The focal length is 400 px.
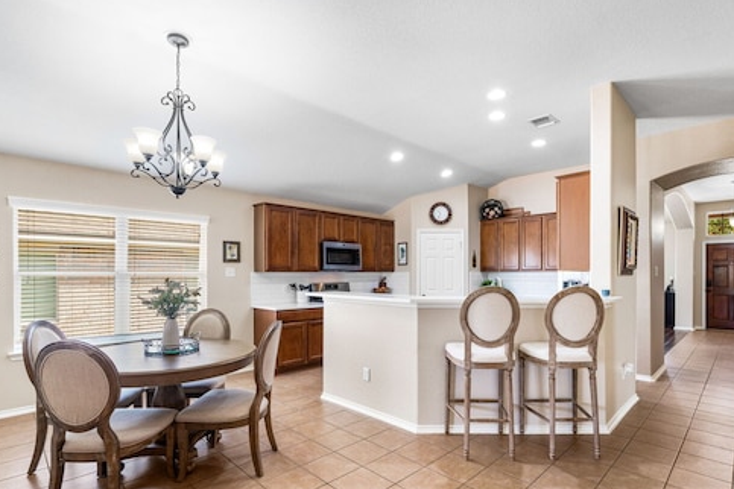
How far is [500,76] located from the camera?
121 inches

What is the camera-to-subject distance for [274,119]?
12.3ft

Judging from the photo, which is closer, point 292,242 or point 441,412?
point 441,412

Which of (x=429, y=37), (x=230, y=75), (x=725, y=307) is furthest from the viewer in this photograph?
(x=725, y=307)

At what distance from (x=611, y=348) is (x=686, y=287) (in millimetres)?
7214

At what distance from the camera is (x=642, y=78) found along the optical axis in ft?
10.1

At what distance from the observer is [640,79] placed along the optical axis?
3.10 meters

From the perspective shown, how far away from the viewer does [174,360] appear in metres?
2.52

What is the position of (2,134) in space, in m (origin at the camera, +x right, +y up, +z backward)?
(-2.99, 0.89, -3.48)

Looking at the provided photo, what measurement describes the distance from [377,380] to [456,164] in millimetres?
3186

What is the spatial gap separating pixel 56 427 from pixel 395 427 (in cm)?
220

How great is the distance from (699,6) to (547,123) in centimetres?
175

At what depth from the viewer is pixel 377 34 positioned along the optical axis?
2554mm

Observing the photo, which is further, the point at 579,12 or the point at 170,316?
the point at 170,316

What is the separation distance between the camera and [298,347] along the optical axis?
5.22 m

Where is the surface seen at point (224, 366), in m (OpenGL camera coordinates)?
(-0.87, -0.76, -2.46)

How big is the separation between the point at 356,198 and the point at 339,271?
113 centimetres

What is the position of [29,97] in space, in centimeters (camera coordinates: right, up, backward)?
(-246, 106, -311)

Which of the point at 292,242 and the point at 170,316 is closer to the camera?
the point at 170,316

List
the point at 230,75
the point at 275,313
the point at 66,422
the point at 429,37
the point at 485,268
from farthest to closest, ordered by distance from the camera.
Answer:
the point at 485,268 → the point at 275,313 → the point at 230,75 → the point at 429,37 → the point at 66,422

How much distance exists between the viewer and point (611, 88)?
3164mm

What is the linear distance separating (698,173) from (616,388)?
2.85 metres

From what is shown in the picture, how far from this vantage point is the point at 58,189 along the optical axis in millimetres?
4051
